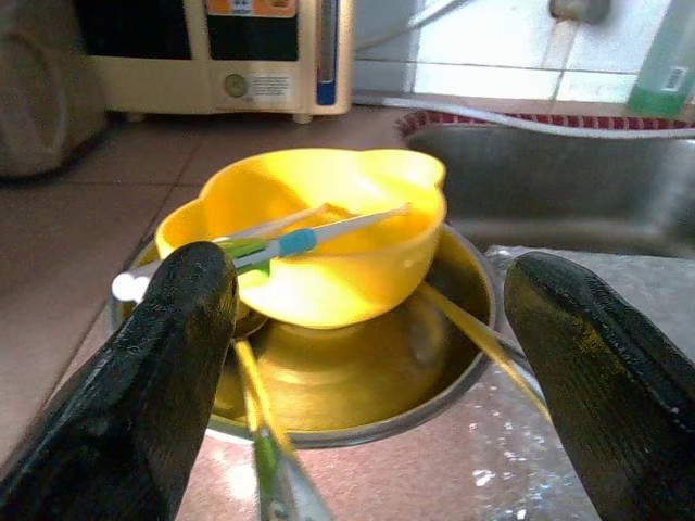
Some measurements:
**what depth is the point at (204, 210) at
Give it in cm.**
18.8 cm

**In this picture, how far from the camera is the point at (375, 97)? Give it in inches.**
18.6 in

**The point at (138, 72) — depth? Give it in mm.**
341 mm

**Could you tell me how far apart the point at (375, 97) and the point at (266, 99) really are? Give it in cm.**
14.8 cm

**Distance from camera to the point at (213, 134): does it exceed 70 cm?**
no

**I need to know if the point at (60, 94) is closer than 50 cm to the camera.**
yes

